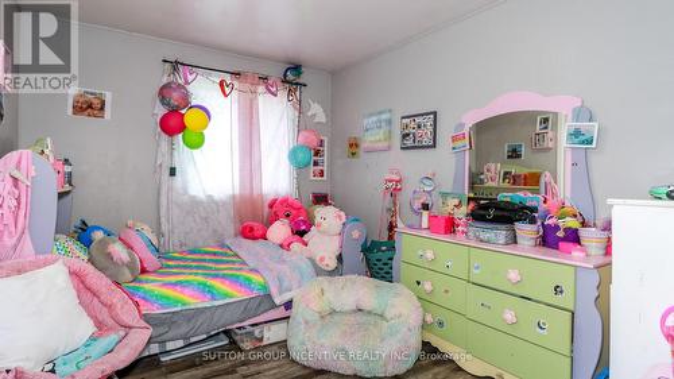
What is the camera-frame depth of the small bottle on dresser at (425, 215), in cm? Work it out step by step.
Edge pixels: (425, 201), (424, 229)
Actual size across the line of sight ≈ 20.9 cm
Apparent size = √((425 - 424)² + (229 - 201)²) = 28 px
Focal length ≈ 360 px
Depth = focal length · actual size / apparent size = 360 · 20.9 / 28 = 268.7 cm
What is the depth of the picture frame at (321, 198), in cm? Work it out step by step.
Edge pixels: (311, 198), (331, 198)
Actual size across the line of sight ≈ 24.0 cm
Apparent size = 331 - 311 = 20 px
Depth = focal length · actual size / apparent size = 360 · 24.0 / 20 = 432.0 cm
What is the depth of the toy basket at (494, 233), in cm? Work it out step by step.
Edge pixels: (467, 231), (514, 236)
Actual size across the line of sight ≈ 29.4 cm
Apparent size = √((514 - 467)² + (236 - 231)²) = 47 px
Depth = focal length · actual size / apparent size = 360 · 29.4 / 47 = 225.2 cm
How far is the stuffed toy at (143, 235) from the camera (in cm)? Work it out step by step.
Edge pixels: (127, 222), (159, 256)
Actual size across the line of sight ≈ 37.6 cm
Apparent size = √((159 - 127)² + (256 - 222)²) = 47 px
Depth = focal length · actual size / apparent size = 360 · 37.6 / 47 = 288.0 cm
